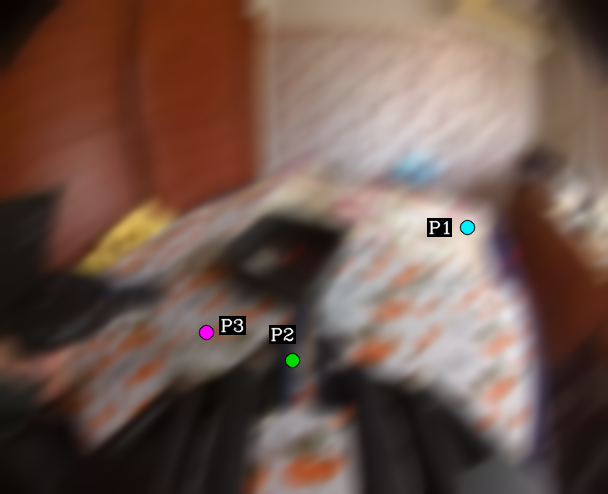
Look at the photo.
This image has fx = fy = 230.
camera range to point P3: 245 millimetres
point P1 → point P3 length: 1276 millimetres
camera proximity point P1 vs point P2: point P2
